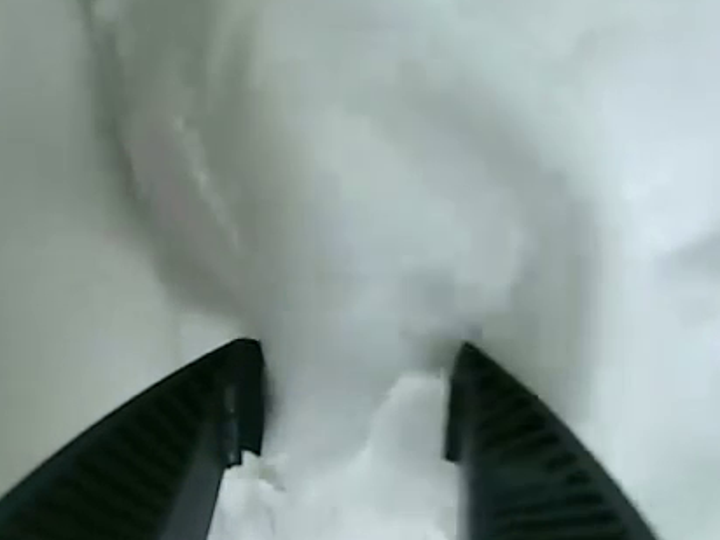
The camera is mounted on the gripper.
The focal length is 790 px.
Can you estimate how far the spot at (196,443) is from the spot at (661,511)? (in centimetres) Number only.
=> 9.9
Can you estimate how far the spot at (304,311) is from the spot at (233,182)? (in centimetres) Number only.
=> 2.5
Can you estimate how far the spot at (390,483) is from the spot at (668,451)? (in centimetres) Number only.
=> 5.4
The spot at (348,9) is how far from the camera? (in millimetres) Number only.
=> 119
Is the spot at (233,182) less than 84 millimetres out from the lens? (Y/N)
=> N
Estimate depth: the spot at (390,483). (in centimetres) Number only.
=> 14.5
